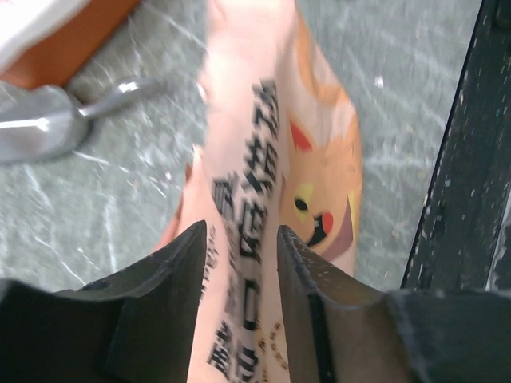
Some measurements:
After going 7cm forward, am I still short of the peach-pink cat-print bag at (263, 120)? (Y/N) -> N
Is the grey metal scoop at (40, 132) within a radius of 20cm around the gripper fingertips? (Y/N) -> N
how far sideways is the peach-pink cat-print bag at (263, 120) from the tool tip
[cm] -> It's 1.0cm to the right.
